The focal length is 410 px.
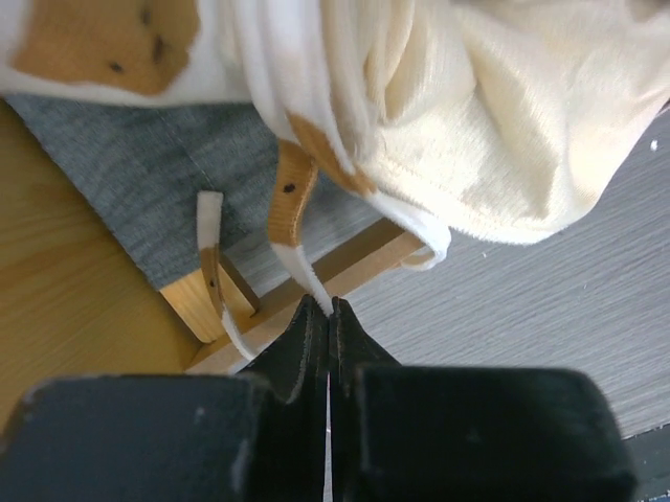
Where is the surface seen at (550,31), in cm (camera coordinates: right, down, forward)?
(6.0, -6.2, 11.3)

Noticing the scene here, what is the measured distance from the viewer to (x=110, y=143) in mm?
172

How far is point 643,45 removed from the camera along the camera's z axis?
0.384ft

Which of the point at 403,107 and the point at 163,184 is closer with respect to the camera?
the point at 403,107

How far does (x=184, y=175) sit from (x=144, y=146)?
0.020 meters

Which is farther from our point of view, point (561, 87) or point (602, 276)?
point (602, 276)

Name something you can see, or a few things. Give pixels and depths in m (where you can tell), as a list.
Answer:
- wooden rail (356, 263): 0.163 m
- white tie strap (295, 265)
- cushion (503, 126): 0.127 m

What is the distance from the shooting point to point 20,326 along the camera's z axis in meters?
0.127

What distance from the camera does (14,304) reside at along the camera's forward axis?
0.425ft

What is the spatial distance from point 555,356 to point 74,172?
300 mm

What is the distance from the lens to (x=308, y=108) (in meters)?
0.094

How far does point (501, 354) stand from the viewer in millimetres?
279

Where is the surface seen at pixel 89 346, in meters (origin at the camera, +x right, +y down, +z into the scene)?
(-0.088, 0.033, 0.145)

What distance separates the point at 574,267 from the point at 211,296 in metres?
0.222

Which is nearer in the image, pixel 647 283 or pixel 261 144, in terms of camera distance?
pixel 261 144

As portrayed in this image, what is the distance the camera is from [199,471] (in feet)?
0.096

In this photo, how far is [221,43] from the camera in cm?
9.5
